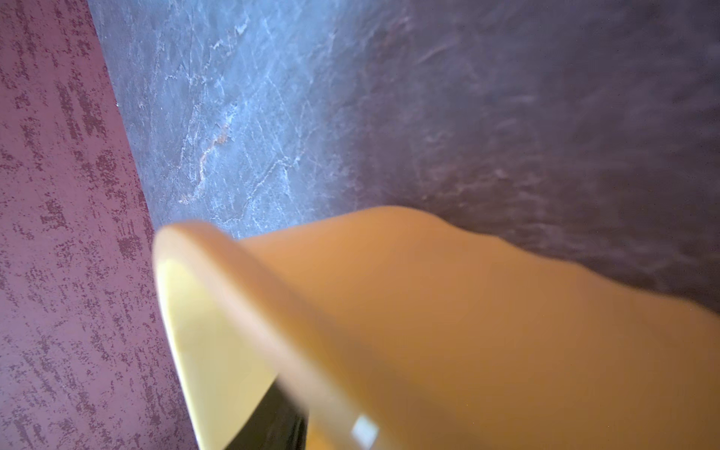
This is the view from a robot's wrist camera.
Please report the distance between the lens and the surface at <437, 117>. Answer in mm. The surface at <437, 117> has a depth from the camera of 74 mm.
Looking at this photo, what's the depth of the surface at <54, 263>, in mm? From where the picture was taken, the surface at <54, 263> is about 405 mm away.
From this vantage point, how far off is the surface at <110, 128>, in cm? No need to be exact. The camera is separated from the surface at <110, 128> by 44 cm.
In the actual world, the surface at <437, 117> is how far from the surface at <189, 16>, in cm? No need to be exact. The surface at <189, 16> lies at a distance from the surface at <437, 117> of about 18 cm.
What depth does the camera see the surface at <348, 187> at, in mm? Looking through the camera, the surface at <348, 187> is about 105 mm away.
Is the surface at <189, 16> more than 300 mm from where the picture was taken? no
